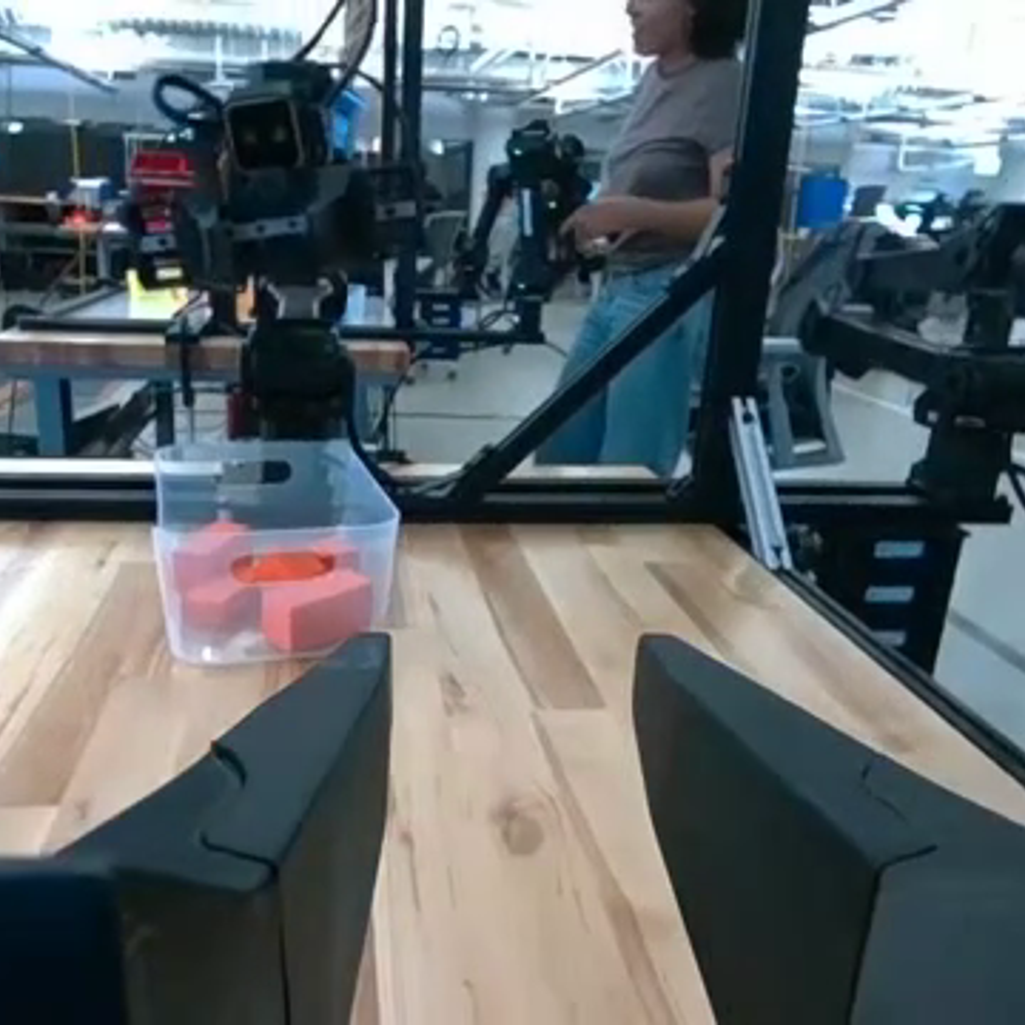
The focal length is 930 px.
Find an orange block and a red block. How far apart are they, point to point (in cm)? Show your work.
Orange block: at (314, 613), depth ≈ 54.1 cm
Red block: at (214, 545), depth ≈ 51.8 cm
Gap in the image plane ≈ 6.6 cm
Depth gap = 54.1 - 51.8 = 2.3 cm
Total distance = √(gap in the image plane² + depth gap²) = √(6.6² + 2.3²) = 7.0 cm
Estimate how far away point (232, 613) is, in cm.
53.4
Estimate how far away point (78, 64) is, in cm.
425.9
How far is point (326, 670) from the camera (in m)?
0.09
